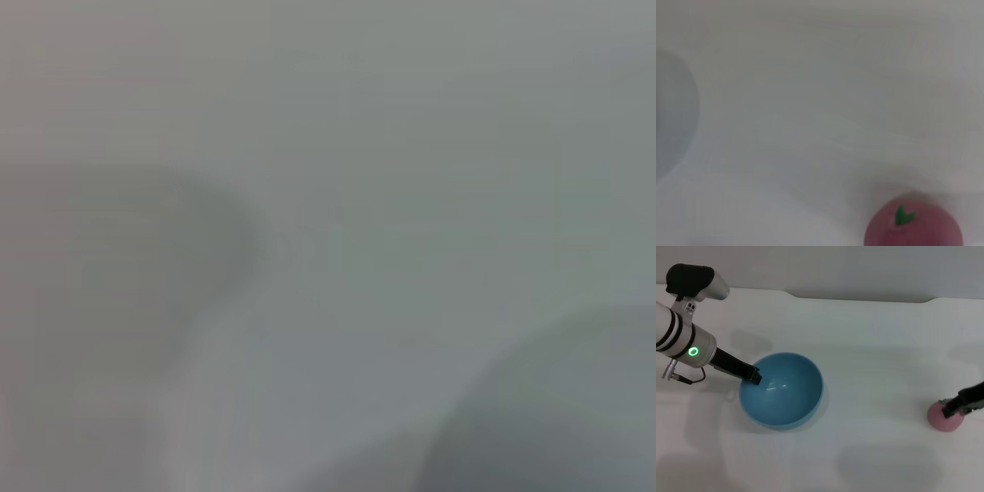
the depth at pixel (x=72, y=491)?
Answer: roughly 9.2 inches
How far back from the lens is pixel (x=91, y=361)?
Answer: roughly 9.7 inches
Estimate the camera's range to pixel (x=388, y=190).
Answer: roughly 11.0 inches
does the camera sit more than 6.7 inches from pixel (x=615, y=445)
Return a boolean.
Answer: true
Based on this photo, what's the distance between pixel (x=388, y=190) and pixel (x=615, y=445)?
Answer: roughly 3.4 inches
